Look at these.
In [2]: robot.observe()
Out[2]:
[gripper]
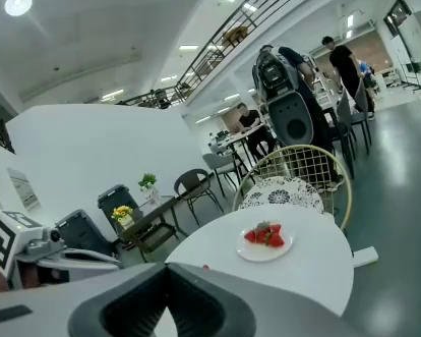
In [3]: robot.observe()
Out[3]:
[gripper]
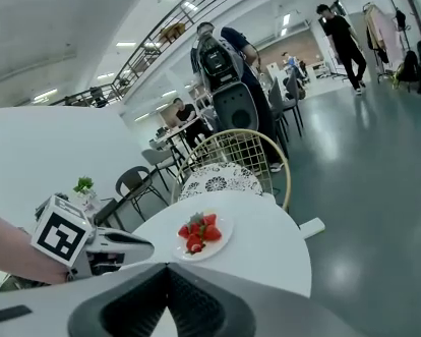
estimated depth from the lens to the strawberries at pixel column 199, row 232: 0.31 m
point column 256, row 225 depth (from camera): 0.30 m
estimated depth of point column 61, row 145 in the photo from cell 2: 2.11 m
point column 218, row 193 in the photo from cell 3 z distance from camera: 0.48 m
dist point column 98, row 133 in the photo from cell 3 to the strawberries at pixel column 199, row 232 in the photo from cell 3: 3.62 m
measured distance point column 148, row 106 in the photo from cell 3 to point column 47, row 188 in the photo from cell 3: 3.69 m
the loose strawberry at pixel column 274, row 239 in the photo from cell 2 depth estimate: 0.33 m
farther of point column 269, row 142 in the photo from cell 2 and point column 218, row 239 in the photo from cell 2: point column 269, row 142 in the photo from cell 2
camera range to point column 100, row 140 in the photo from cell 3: 2.81 m
